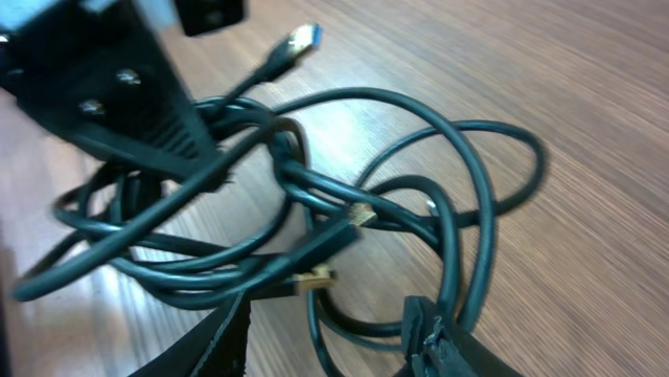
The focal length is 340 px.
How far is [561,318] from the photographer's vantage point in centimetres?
23.0

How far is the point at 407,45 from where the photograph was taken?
0.367 m

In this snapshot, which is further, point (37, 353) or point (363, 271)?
point (37, 353)

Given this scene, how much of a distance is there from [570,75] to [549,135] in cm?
6.8

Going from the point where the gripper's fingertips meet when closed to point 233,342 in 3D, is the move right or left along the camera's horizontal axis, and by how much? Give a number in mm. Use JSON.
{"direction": "left", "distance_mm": 23}

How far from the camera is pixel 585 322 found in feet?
0.740

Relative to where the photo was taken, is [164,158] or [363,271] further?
[363,271]

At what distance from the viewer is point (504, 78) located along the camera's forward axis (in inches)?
12.66

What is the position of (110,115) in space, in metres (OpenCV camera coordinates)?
(-0.102, -0.033, 0.156)

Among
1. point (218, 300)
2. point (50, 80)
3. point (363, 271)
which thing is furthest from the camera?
point (363, 271)

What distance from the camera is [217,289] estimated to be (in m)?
0.114

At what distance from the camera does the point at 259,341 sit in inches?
10.60

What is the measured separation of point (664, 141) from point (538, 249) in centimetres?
13.4

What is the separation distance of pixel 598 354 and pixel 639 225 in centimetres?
9.8

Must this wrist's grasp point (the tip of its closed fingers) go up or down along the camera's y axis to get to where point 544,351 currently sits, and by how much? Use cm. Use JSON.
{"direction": "down", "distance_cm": 7.5}

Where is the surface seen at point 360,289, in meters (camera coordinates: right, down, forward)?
(0.023, 0.081, 0.269)

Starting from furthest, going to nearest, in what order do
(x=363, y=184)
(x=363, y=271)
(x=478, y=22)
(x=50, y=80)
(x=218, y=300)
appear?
(x=478, y=22) > (x=363, y=184) > (x=363, y=271) > (x=50, y=80) > (x=218, y=300)

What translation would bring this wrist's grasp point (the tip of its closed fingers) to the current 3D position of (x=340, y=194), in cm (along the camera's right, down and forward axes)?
(0.3, -3.2, 2.4)

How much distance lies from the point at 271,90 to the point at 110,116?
0.798 feet

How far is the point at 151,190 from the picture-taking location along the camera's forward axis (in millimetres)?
165

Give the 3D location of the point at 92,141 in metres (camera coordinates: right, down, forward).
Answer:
(-0.108, -0.020, 0.151)

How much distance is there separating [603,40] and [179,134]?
378 millimetres

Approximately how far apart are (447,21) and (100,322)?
46.1 centimetres

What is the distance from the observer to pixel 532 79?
314 mm

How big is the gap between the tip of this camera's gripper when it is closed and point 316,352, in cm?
18.4

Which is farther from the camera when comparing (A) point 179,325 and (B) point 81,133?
(A) point 179,325

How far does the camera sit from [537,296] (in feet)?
0.783
